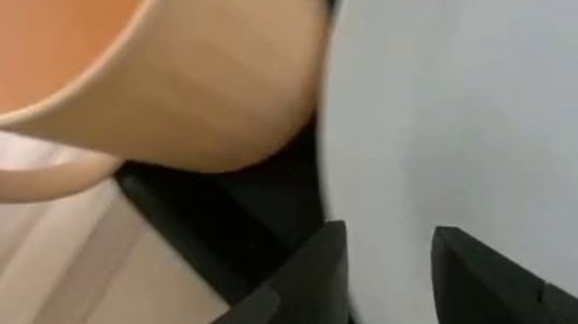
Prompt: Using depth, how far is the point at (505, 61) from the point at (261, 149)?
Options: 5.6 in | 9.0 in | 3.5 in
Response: 3.5 in

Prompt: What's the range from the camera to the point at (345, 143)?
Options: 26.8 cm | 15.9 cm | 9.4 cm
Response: 15.9 cm

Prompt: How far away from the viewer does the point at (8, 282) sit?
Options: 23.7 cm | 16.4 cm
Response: 23.7 cm

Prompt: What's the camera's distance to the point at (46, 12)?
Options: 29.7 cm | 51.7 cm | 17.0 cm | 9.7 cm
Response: 17.0 cm

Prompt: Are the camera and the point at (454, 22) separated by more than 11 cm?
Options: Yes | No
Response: Yes

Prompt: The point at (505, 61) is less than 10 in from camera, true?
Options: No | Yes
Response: Yes

